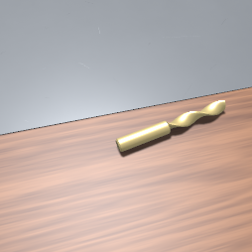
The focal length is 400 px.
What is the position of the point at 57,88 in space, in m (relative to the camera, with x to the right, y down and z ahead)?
(-0.048, -0.027, 0.298)

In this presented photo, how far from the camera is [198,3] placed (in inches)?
13.66

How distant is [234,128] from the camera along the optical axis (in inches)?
10.77

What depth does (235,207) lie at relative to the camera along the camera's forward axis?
24.0cm

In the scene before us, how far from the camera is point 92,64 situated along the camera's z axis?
310 mm

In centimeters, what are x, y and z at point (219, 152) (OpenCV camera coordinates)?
(6.4, 1.8, 26.3)

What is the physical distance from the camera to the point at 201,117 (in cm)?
28.0

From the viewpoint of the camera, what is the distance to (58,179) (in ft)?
0.84

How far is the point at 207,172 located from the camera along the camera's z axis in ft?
0.84

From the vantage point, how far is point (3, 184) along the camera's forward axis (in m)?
0.26

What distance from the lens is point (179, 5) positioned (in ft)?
1.13
